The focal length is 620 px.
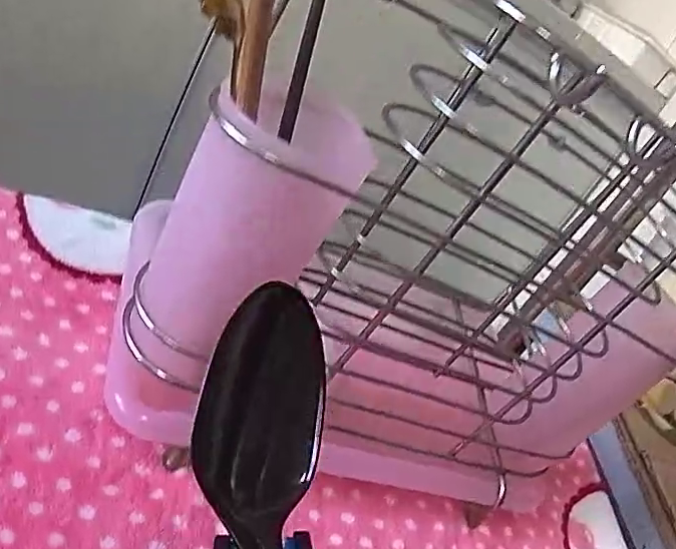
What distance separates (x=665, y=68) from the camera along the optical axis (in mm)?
1040

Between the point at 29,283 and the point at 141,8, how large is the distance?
0.65m

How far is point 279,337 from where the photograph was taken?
12.8cm

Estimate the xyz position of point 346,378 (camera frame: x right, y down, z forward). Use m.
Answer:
(0.005, 0.054, 0.323)

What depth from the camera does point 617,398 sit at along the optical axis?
0.31 meters

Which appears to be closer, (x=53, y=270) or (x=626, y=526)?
(x=53, y=270)

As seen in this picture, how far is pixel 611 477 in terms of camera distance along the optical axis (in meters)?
0.52

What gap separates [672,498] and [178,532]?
435mm

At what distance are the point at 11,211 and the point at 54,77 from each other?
2.050ft

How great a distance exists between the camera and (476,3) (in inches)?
35.64

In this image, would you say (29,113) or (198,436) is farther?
(29,113)

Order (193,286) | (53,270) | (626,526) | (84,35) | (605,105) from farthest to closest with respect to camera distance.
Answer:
(605,105) → (84,35) → (626,526) → (53,270) → (193,286)

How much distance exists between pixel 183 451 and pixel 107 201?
0.82 meters

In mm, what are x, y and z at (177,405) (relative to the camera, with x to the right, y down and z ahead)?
(-71, 57, 262)

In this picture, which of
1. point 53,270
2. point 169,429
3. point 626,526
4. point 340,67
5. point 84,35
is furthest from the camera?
point 340,67

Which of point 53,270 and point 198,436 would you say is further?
point 53,270

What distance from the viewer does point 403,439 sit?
1.027 feet

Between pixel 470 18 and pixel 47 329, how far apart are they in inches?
33.50

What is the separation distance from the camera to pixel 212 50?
88.5cm

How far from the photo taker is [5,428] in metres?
0.24

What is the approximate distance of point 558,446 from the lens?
13.15 inches

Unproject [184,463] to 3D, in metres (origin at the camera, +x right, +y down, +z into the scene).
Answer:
(-0.074, 0.090, 0.281)

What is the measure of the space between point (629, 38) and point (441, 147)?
1.493 ft
